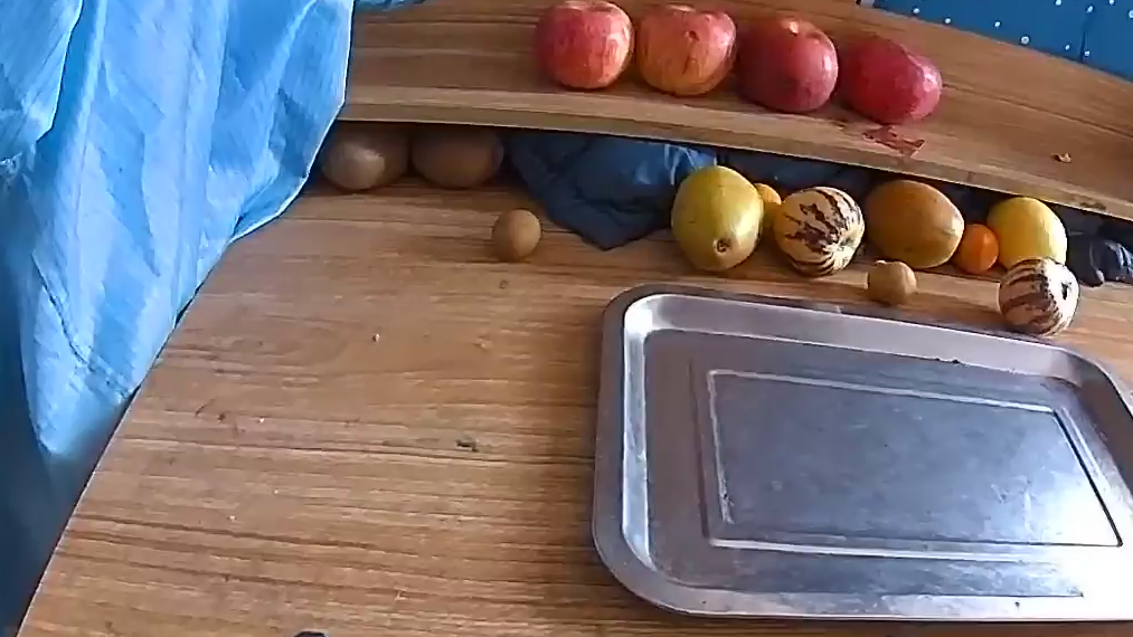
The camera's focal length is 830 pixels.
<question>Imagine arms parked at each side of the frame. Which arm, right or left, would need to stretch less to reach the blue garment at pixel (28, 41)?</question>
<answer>left</answer>
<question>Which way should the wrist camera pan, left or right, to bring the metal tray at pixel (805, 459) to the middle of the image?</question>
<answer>right</answer>
